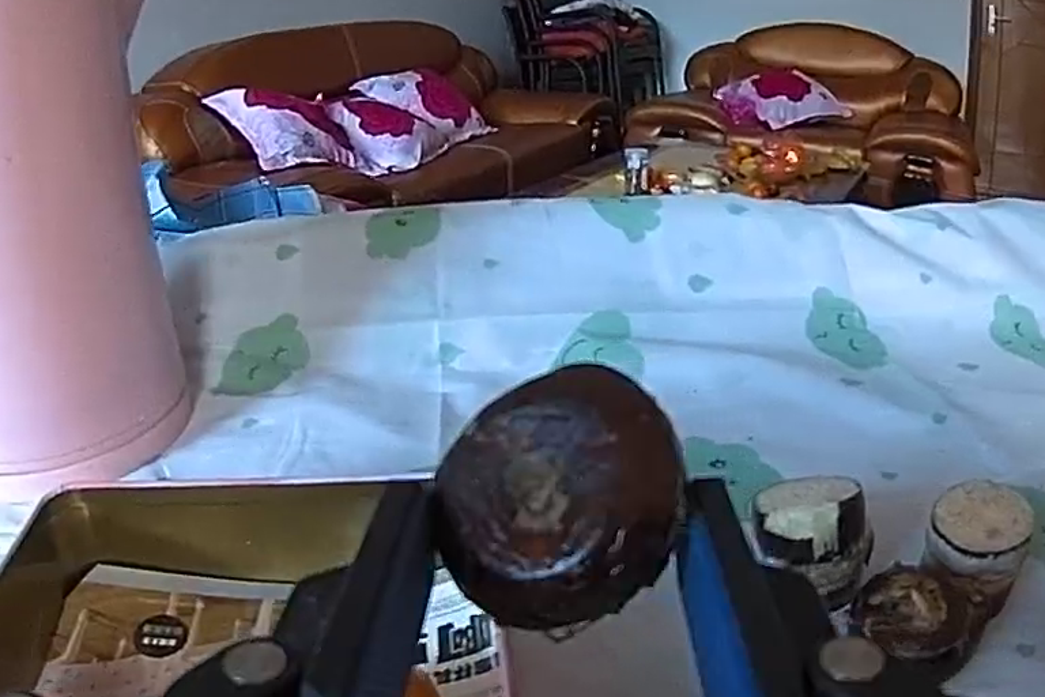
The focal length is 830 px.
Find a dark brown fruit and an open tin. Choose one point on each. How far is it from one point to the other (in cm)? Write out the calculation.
Dark brown fruit: at (561, 516), depth ≈ 10.7 cm
Open tin: at (61, 561), depth ≈ 23.5 cm
Gap across the image ≈ 17.8 cm
Depth gap = 23.5 − 10.7 = 12.8 cm
Distance = √(gap across the image² + depth gap²) = √(17.8² + 12.8²) = 21.9 cm
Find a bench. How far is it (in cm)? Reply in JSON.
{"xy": [715, 316], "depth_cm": 45.8}
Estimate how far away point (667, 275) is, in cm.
47.1
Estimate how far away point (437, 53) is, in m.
3.578
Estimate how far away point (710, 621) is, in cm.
9.4
